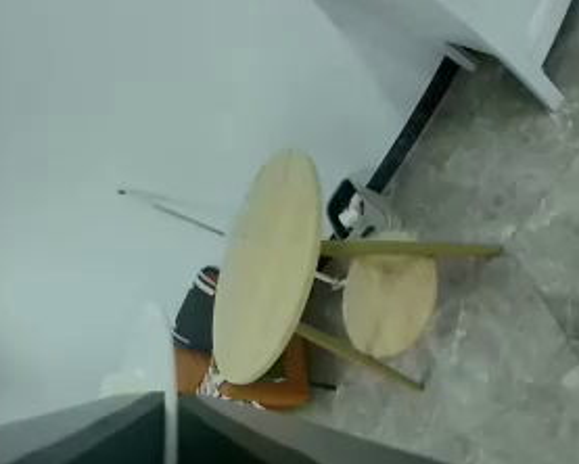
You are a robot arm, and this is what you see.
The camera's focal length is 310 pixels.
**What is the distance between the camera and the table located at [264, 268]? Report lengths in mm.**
The table located at [264, 268] sits about 707mm away.

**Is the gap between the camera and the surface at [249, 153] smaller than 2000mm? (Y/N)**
Y

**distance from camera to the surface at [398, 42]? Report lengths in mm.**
Close to 1095mm.

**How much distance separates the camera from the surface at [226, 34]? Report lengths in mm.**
947mm.

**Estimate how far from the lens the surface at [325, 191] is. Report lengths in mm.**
Looks like 1437mm.

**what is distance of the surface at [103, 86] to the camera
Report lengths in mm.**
I'd say 933mm.

